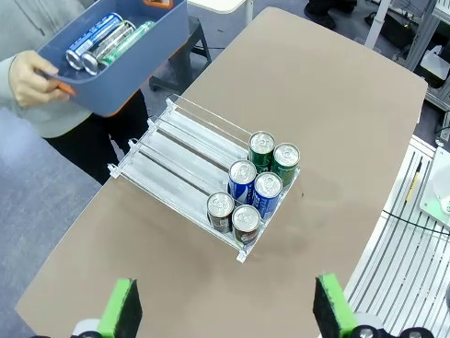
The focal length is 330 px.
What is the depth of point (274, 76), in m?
0.890
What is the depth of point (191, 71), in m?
1.822
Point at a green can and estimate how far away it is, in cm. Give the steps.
Position in the image: (286, 154)
Endpoints: (273, 160), (295, 167)
Apparent size = √((295 - 273)² + (167 - 160)²) = 23 px
True size ≈ 4.4 cm
Distance = focal length · true size / apparent size = 330 · 4.4 / 23 = 63.1 cm
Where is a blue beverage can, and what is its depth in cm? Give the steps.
Position in the image: (243, 172)
Endpoints: (229, 181), (253, 182)
Apparent size = √((253 - 229)² + (182 - 181)²) = 24 px
True size ≈ 4.4 cm
Distance = focal length · true size / apparent size = 330 · 4.4 / 24 = 60.5 cm
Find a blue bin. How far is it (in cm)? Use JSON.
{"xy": [102, 93], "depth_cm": 56.3}
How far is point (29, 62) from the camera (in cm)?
48.2
